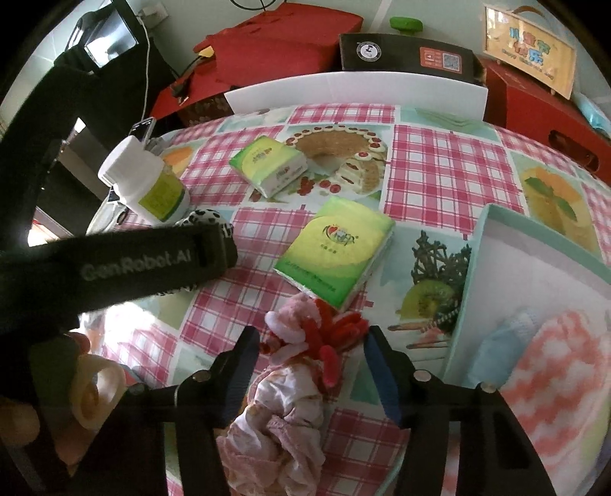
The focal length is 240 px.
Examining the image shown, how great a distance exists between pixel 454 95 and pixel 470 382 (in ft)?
1.030

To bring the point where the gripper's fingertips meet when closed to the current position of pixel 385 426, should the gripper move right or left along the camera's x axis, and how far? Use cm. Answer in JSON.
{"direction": "right", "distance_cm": 4.0}

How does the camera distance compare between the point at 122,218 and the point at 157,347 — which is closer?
the point at 157,347

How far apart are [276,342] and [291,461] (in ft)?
0.201

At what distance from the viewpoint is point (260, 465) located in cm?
7.7

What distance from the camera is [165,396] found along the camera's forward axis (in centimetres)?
6.1

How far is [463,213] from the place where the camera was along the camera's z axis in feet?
0.462

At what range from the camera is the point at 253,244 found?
17.5cm

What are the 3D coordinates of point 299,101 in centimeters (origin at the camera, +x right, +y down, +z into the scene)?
(-1.5, -24.9, 28.5)

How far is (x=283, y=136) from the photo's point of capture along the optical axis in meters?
0.225

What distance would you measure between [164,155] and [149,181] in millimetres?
202

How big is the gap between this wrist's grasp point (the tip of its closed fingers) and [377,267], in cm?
5.7

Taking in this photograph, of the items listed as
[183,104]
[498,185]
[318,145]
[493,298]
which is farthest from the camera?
[183,104]

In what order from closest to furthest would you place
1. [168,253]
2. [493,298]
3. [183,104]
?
[168,253] < [493,298] < [183,104]

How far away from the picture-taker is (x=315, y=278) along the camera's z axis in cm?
12.4

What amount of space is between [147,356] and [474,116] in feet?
1.479

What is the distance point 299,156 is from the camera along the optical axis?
0.178 metres

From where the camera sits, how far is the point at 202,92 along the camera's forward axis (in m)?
0.332

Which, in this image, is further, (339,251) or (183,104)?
(183,104)

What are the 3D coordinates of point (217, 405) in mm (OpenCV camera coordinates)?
(-29, 43, 62)

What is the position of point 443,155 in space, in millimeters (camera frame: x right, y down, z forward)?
(119, -101, 167)

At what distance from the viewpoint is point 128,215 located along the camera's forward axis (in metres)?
0.260

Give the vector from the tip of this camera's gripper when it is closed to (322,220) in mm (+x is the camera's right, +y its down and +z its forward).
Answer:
(7, -65, 9)

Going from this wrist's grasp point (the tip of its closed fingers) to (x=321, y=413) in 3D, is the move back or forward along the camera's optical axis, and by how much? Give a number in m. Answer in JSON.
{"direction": "back", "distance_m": 0.029}

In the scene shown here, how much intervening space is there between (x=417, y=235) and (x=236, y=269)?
0.426 feet

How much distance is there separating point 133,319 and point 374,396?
0.711 ft

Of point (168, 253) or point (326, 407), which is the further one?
point (326, 407)
